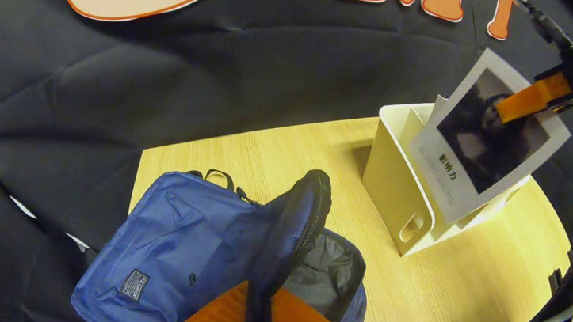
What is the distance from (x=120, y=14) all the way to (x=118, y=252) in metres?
0.43

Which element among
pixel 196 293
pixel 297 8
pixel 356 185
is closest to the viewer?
pixel 196 293

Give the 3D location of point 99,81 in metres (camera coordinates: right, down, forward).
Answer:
(-0.348, -0.186, 0.367)

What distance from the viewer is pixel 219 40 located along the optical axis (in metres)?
0.40

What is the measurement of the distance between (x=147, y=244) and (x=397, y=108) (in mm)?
498

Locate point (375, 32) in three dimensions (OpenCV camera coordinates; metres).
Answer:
(0.197, -0.308, 0.449)

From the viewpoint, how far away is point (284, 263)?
0.12 metres

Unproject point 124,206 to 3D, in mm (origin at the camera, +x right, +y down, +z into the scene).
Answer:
(-482, 152, 637)

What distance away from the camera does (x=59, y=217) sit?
0.47 m

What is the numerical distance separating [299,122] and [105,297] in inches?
24.11

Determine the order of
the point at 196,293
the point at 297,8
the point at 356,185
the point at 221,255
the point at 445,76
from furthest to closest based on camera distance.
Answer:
the point at 445,76 > the point at 356,185 > the point at 297,8 > the point at 221,255 > the point at 196,293

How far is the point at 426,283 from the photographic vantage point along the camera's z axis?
0.37 metres

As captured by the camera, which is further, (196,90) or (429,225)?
(196,90)

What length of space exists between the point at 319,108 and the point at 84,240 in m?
0.83

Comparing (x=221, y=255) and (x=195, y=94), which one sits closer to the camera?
(x=221, y=255)

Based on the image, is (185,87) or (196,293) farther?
(185,87)

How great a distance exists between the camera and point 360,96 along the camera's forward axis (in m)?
0.63

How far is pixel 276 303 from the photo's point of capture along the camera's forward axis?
10.6 centimetres

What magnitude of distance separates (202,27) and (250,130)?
0.34 m

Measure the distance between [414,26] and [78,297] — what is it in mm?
825

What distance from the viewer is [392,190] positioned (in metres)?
0.44

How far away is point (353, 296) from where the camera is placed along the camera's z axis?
29.7 centimetres

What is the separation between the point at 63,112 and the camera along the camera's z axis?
36.1 cm
